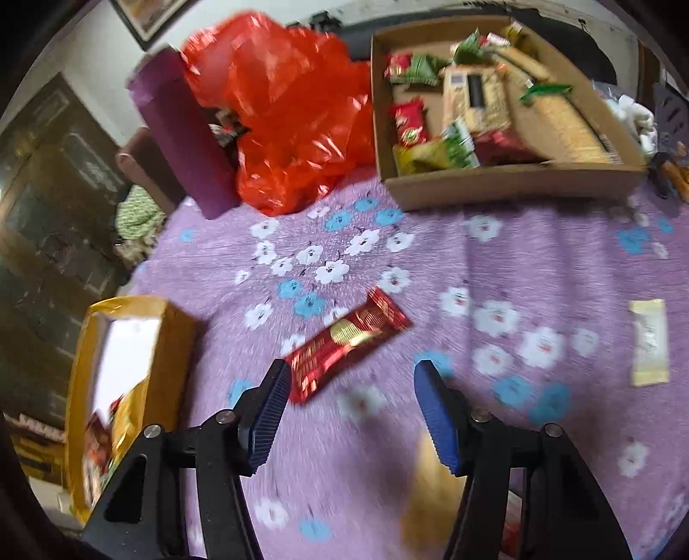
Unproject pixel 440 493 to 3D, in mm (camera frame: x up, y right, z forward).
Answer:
(-100, 45, 101)

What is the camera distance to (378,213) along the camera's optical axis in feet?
0.623

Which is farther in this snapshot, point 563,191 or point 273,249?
point 273,249

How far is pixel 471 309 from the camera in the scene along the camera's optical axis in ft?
0.454

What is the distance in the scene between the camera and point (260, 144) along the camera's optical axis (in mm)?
212

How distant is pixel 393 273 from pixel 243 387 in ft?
0.417

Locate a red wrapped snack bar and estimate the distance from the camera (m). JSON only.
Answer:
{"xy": [349, 336], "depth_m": 0.148}

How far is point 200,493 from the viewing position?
4.2 centimetres

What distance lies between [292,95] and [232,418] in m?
0.223

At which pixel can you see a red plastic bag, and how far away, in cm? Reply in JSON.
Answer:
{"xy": [293, 116], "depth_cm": 18.2}

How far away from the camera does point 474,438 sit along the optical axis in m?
0.064

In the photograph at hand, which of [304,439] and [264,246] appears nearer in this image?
[304,439]

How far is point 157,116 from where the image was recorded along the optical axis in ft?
0.538

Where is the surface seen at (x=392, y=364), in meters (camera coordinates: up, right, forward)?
(-0.037, 0.022, 0.142)

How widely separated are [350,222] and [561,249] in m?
0.153

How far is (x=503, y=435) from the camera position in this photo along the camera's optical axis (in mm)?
60

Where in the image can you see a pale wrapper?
[650, 340]

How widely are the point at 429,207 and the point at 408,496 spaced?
179mm

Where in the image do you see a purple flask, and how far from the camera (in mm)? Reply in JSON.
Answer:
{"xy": [185, 134], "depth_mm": 192}

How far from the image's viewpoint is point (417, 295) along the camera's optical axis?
0.153 meters

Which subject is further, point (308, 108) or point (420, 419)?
point (308, 108)
